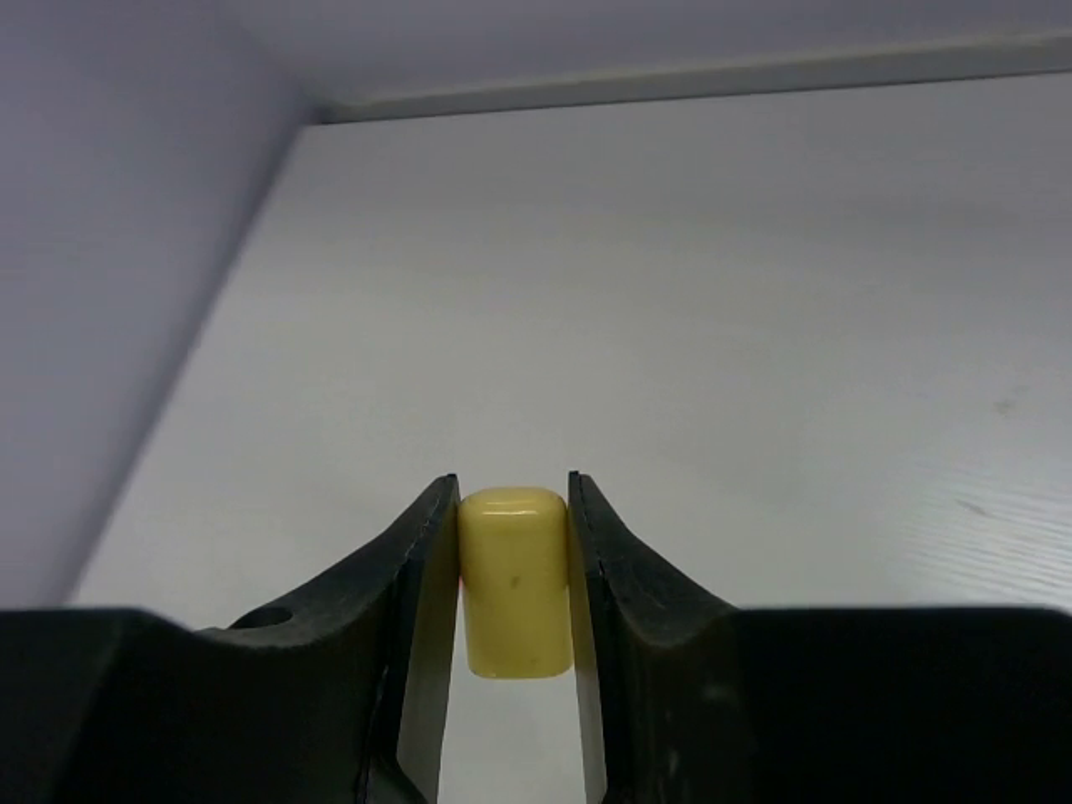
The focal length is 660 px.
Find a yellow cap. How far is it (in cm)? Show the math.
Location: (513, 578)
Endpoints: (512, 487), (519, 678)
Size in the image = √((519 - 512)² + (678 - 487)²) = 191 px
Actual size ≈ 4.0 cm
Distance from the camera = focal length · actual size / size in the image = 660 · 4.0 / 191 = 13.8 cm
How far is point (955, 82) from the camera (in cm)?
35.7
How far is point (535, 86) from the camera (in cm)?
52.3
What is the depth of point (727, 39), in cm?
45.1
